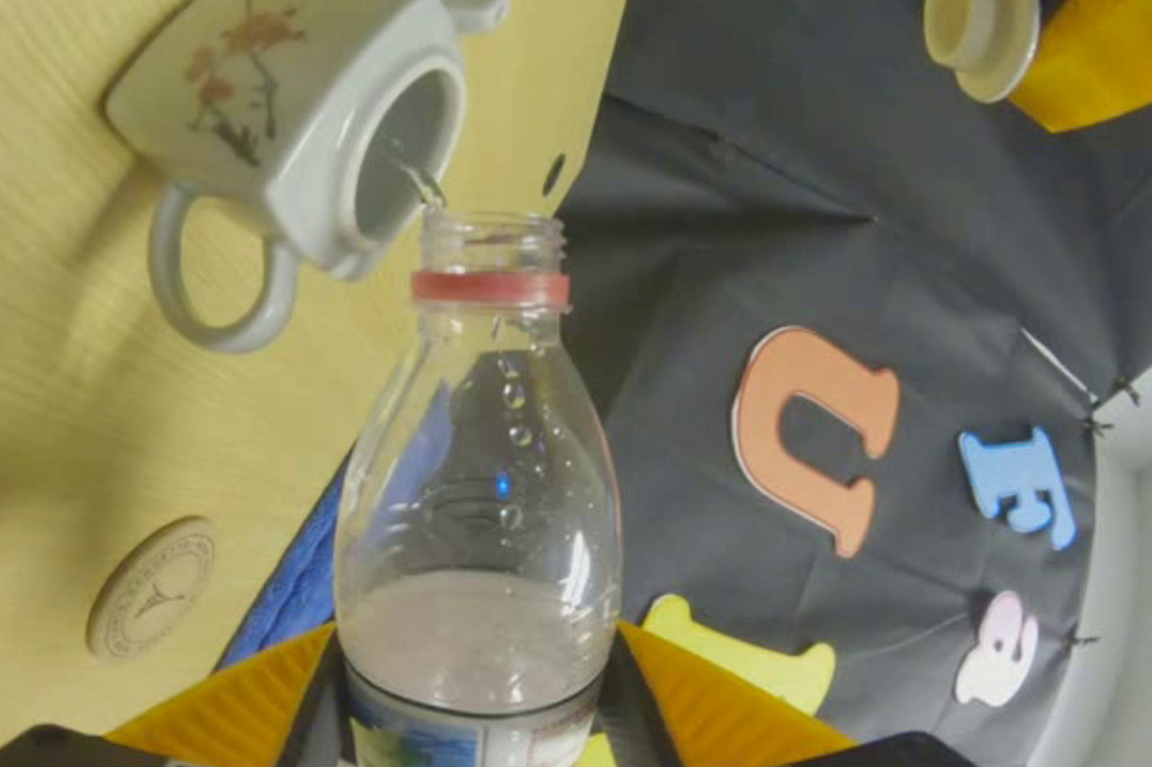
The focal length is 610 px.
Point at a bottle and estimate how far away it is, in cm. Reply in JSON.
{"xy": [475, 513], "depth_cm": 9.8}
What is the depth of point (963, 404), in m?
0.832
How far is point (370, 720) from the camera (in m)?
0.104
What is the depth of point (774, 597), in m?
0.594
